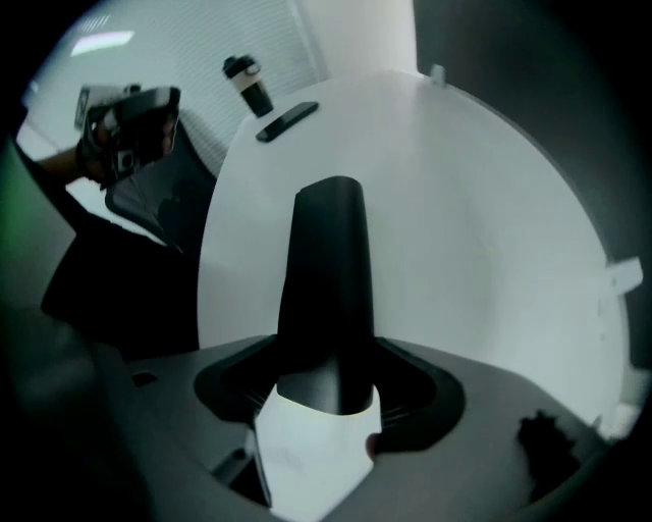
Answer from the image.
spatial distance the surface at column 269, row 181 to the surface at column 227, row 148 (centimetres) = 64.8
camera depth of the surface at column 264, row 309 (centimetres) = 14.3
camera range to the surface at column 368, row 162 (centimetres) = 17.2
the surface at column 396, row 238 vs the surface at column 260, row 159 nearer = surface at column 396, row 238
